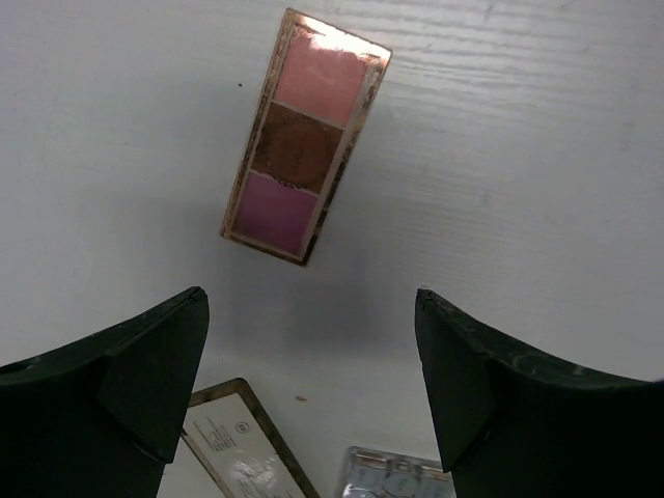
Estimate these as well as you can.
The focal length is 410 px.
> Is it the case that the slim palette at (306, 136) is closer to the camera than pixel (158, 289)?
Yes
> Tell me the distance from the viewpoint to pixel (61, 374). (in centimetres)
Approximately 7.1 cm.
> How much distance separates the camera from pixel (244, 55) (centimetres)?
Looks like 17.4 cm.
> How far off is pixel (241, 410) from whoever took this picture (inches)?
Looks like 9.2 in.
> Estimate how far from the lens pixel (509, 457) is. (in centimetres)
Pixel (509, 457) sits about 7.2 cm away.
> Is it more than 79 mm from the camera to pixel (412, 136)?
Yes
